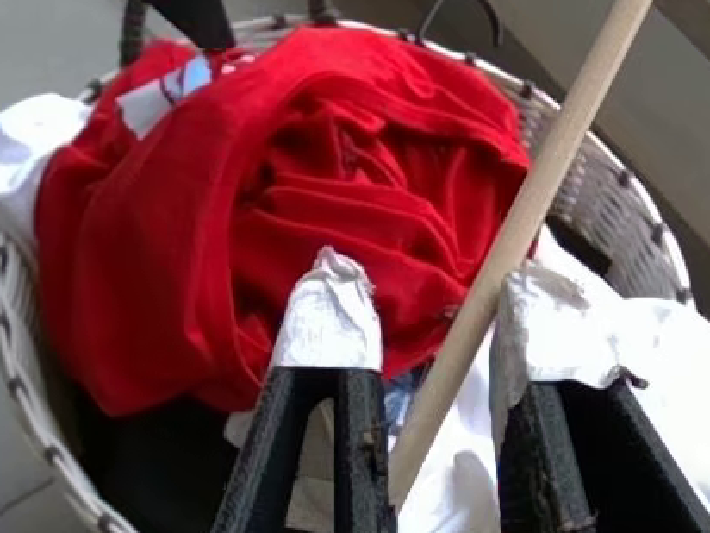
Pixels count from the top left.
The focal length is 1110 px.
- Find the distance between the spot at (135, 511) and the camera. (Unit: cm)
- 53.9 centimeters
- Tell me how far it is between the spot at (193, 168) and the spot at (99, 237). (Unit: cm)
- 6.0 centimeters
- If I drew a straight line from the spot at (135, 511) to the spot at (703, 409), how long would it be in cm?
- 26.9 centimeters
- Compute the depth of the spot at (305, 168) in camera coordinates. (Unit: cm)
- 52.8 centimeters
- Give the depth of the spot at (280, 225) relative to the camera. (Unit: cm)
- 50.5 centimeters
- Distance of the spot at (193, 168) from the lens in cm?
- 49.8 centimeters
- Checking: how far is the spot at (364, 219) from my camera right now in cm?
- 51.3 centimeters
